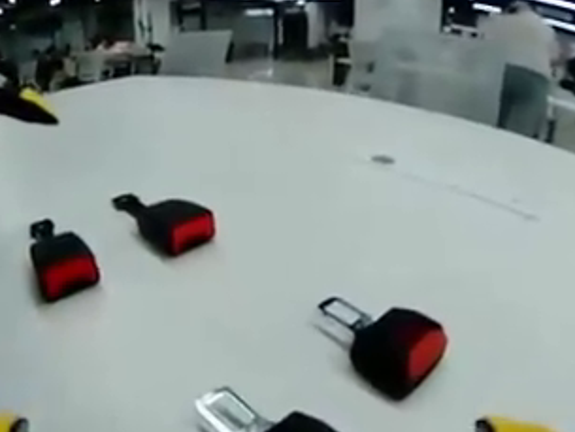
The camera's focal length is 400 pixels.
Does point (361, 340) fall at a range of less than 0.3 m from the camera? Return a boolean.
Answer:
true
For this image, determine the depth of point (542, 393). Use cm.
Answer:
Approximately 20.6 cm.
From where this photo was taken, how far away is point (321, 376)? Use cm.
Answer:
The camera is 22.0 cm from point (321, 376).
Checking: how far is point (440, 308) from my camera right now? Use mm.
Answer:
I'd estimate 287 mm.
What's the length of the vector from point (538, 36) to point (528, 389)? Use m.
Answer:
I get 2.477 m.
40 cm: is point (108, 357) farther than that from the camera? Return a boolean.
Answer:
false
